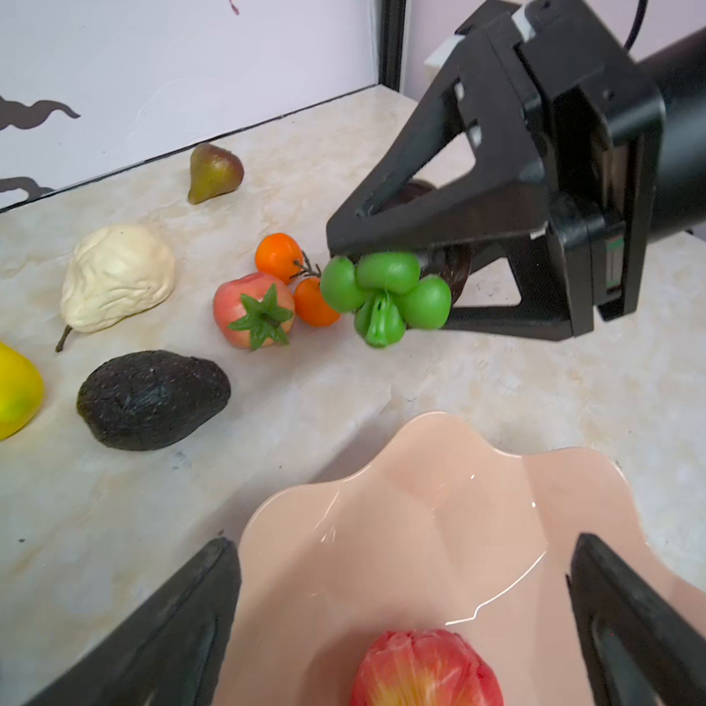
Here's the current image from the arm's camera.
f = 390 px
If pixels are streamed from the bottom row upward, does the green calyx arrive before the red apple? no
Scrolling through this picture from its lower end, which of the red apple or the green calyx do you come across first? the red apple
